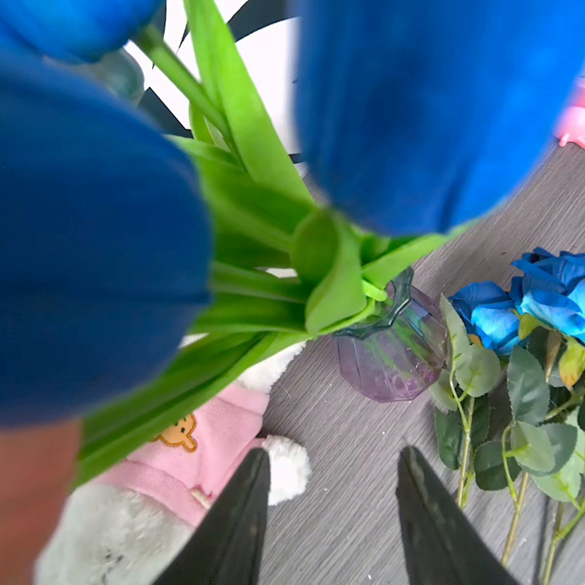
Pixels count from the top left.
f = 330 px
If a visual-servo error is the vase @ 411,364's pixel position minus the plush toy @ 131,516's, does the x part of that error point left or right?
right
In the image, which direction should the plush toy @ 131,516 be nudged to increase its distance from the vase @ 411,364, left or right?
left
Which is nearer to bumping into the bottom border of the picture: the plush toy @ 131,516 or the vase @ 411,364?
the plush toy
